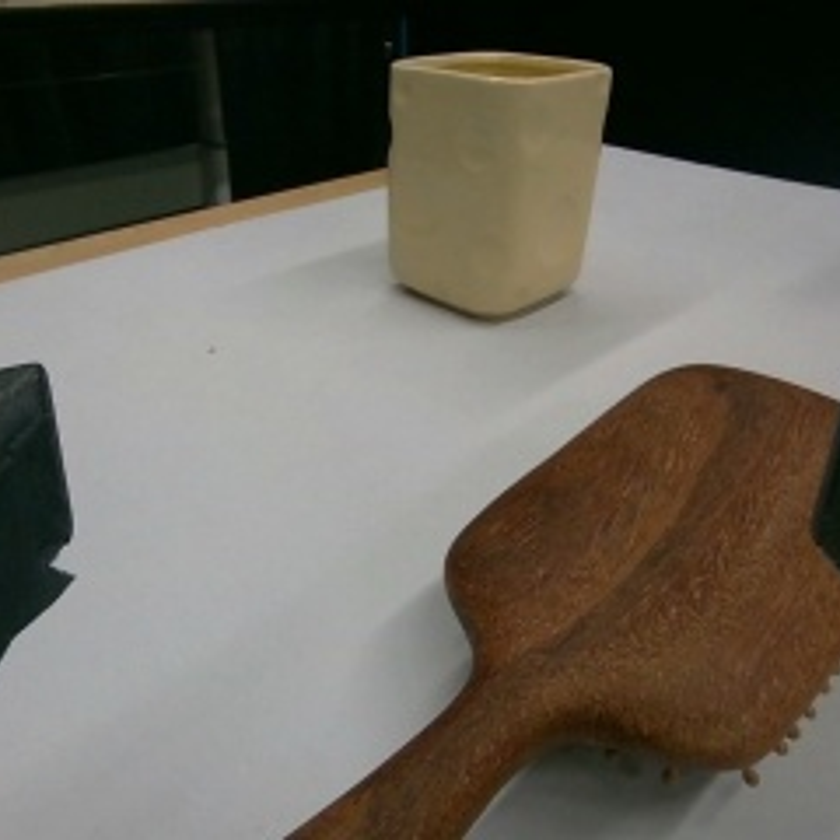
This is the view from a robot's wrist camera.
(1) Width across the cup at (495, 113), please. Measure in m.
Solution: around 0.097 meters
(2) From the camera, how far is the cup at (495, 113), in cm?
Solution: around 31.8 centimeters
